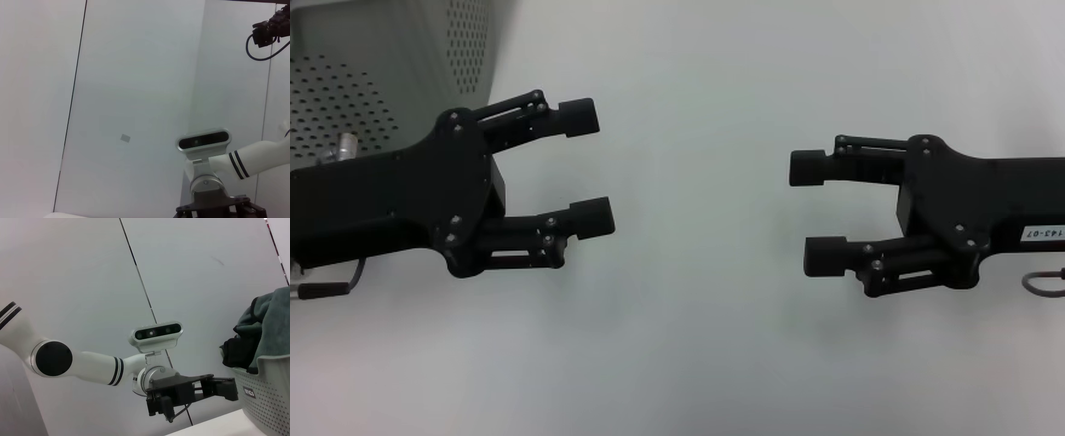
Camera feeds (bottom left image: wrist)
What distance is there between the towel near (265, 327) and the perforated wall near (267, 395)?
Straight-line distance, the towel near (265, 327) to the perforated wall near (267, 395): 12.4 centimetres.
What distance is there between pixel (123, 364) and pixel (270, 339)?
Straight-line distance, pixel (123, 364) to pixel (270, 339): 27.9 centimetres.
What distance is there between pixel (52, 412) and pixel (247, 275)?
Straight-line distance, pixel (52, 412) to pixel (247, 275): 66.9 centimetres.
What distance is there between pixel (168, 333) and pixel (262, 242)?
Straight-line distance, pixel (168, 333) to pixel (262, 242): 49.5 centimetres.
Which is further off, the towel near (265, 327) or pixel (262, 242)?
Of the towel near (265, 327) and pixel (262, 242), the one with the larger depth is pixel (262, 242).
distance camera the perforated wall near (267, 395)
The estimated depth of the perforated wall near (267, 395) from the camera is 50.7 centimetres.
